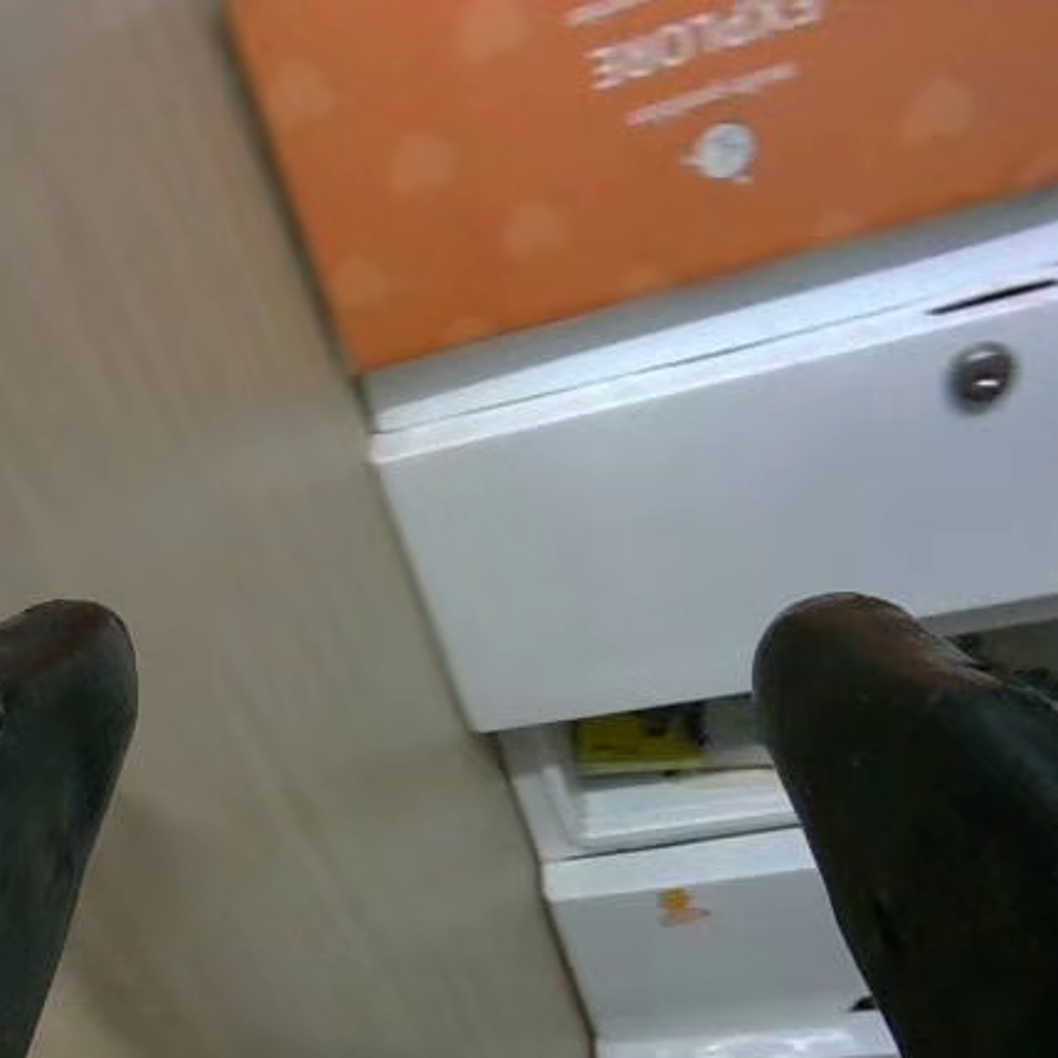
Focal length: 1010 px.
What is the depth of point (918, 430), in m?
0.35
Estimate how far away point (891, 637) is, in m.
0.09
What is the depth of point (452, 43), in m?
0.31
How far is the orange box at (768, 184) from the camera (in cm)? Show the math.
Actual size ≈ 24.4 cm
Edge pixels: (289, 184), (1049, 184)
Size in the image = 1049 - 289 = 760 px
Distance = focal length · actual size / size in the image = 1010 · 24.4 / 760 = 32.4 cm
